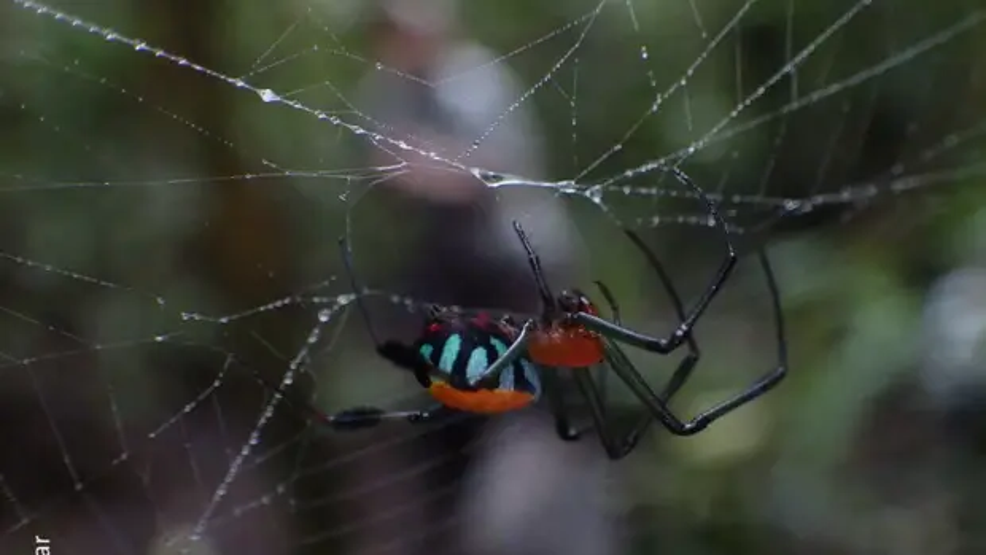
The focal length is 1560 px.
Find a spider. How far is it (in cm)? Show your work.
Location: (557, 344)
Endpoints: (312, 411), (783, 331)
Apparent span = sqrt((783 - 312)**2 + (411 - 331)**2) = 478 px
Physical span ~ 3.2 cm
Depth = focal length * physical span / apparent span = 1560 * 3.2 / 478 = 10.4 cm
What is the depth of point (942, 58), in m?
0.149
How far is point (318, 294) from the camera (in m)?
0.141
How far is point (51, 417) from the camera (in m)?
0.139
